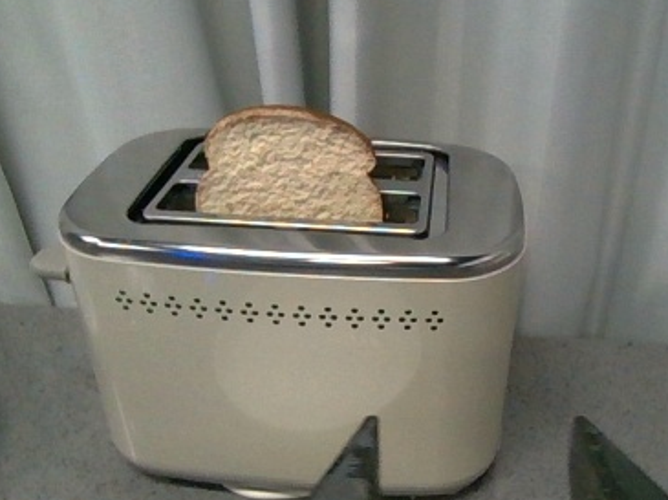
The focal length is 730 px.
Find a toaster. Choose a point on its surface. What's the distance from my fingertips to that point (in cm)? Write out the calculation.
Where the fingertips would meet: at (457, 436), depth ≈ 10.0 cm
Toaster: at (301, 347), depth ≈ 38.2 cm
Ahead = object depth - fingertip depth = 38.2 - 10.0 = 28.2 cm
Right of the fingertips ≈ -6.0 cm
Down from the fingertips ≈ 1.6 cm
Straight-line distance = √(ahead² + right² + down²) = √(28.2² + (-6.0)² + 1.6²) = 28.9 cm
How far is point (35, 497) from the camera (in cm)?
45.2
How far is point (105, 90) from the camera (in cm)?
52.0
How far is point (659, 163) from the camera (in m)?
0.56
